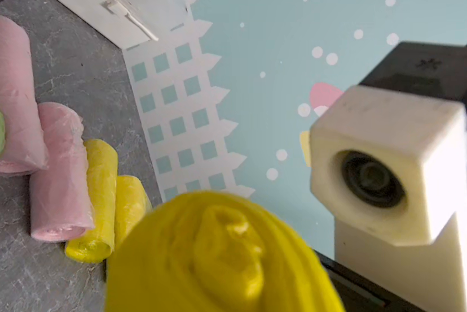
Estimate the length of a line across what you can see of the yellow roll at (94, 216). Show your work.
Actual size ~ 13.3 cm
Endpoints: (86, 262), (108, 144)
Apparent size = sqrt((108 - 86)**2 + (262 - 144)**2) = 120 px
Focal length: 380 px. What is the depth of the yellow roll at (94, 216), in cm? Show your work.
Depth = focal length * actual size / apparent size = 380 * 13.3 / 120 = 42.1 cm
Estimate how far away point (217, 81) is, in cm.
69.8
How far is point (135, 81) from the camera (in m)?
0.75
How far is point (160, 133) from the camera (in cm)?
74.1
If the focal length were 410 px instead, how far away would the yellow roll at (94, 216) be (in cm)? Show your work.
Depth = focal length * actual size / apparent size = 410 * 13.3 / 120 = 45.4 cm
